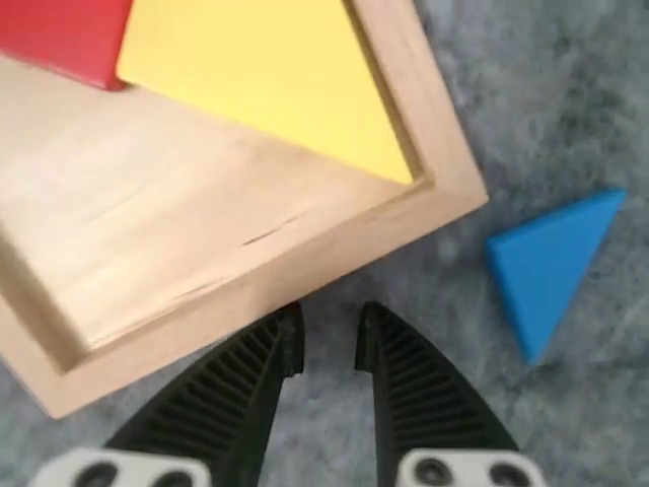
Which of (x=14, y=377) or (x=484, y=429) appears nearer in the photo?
(x=484, y=429)

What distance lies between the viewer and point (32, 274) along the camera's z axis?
121 mm

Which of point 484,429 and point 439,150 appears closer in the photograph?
point 484,429

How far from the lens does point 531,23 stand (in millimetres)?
110

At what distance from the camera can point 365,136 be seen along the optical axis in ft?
0.370

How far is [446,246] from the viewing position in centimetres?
12.4

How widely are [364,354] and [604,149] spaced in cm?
8.1

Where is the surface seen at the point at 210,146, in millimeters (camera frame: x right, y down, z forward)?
(-27, -23, 115)

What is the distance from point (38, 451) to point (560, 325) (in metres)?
0.153

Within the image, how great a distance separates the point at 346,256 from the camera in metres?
0.119

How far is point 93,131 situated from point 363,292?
8.0cm

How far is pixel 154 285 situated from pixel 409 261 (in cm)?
6.8

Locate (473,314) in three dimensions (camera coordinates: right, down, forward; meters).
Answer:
(0.043, 0.021, 0.128)

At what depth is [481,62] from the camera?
0.369 ft

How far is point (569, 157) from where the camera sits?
0.119 m

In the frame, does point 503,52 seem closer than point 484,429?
No

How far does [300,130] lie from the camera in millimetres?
112

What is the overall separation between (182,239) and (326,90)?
0.053 m

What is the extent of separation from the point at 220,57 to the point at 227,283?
5.6 cm

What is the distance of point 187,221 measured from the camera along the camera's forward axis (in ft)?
0.391

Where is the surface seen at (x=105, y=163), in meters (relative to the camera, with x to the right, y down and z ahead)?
(-0.053, -0.019, 0.115)
